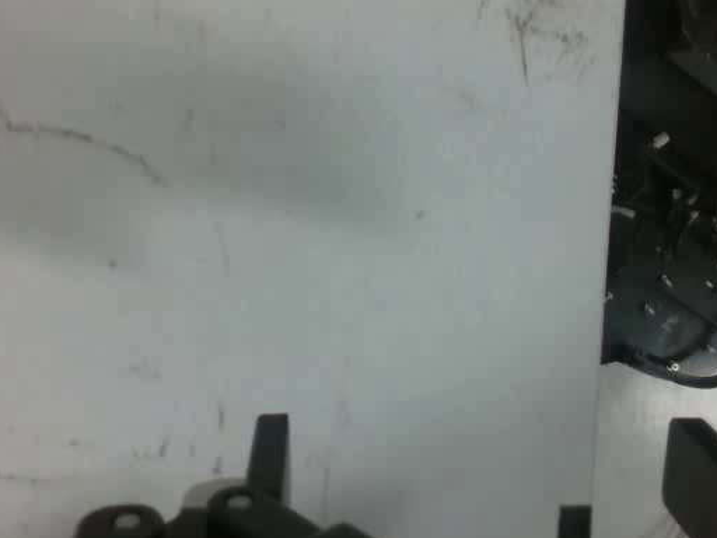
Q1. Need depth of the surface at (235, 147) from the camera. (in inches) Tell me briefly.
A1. Close to 10.9 in.

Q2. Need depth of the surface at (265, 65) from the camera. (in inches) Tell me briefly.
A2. Close to 10.9 in.

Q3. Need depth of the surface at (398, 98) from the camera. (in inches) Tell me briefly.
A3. Close to 11.5 in.

